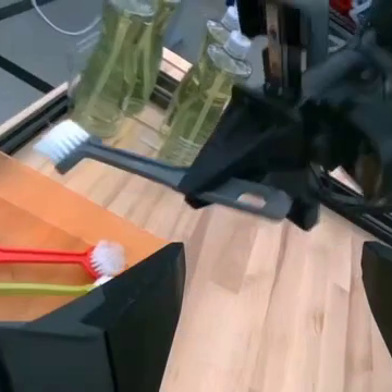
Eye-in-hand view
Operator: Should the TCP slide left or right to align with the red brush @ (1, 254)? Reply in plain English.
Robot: Left, I think.
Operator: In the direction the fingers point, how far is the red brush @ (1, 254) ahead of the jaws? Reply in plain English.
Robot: 21.6 cm in the pointing direction.
